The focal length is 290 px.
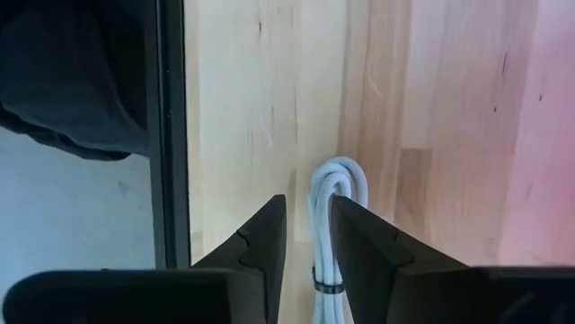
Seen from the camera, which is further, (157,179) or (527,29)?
(157,179)

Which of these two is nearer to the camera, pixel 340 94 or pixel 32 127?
pixel 340 94

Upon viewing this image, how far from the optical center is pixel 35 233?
1.184 meters

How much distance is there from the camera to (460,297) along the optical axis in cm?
4.2

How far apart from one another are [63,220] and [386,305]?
1.430m

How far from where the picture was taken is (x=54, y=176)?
3.683 ft

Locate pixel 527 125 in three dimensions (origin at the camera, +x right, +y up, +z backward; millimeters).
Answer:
(93, 13, -111)

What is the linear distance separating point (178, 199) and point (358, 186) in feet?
0.279

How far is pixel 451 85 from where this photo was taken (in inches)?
4.48

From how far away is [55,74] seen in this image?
48.6cm

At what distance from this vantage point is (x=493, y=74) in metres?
0.110

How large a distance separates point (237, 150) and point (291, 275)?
0.210 ft

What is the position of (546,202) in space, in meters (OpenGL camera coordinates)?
(0.103, -0.017, -0.115)

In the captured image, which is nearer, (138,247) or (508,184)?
(508,184)

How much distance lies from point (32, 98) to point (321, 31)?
1.921 ft

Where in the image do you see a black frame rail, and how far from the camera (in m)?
(166, 135), 0.139 m

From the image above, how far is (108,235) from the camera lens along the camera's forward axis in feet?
3.696

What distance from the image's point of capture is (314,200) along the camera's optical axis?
0.128m
